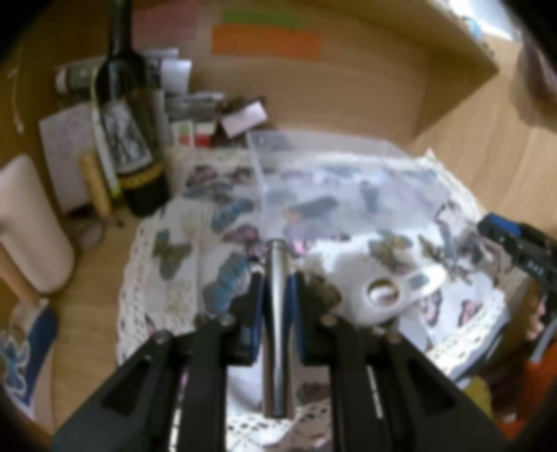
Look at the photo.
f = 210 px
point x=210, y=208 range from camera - 25.8 cm
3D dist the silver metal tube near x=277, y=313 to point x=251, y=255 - 12.1 cm
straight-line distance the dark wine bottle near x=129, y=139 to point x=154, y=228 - 11.0 cm
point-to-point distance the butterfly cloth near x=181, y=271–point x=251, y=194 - 14.9 cm
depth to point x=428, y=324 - 15.7 cm
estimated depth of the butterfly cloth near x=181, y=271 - 18.6 cm
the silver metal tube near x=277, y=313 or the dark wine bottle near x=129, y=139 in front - The silver metal tube
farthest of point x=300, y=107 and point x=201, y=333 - Point x=300, y=107
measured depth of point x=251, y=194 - 29.3 cm
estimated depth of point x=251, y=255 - 21.2 cm
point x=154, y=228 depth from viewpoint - 22.6 cm
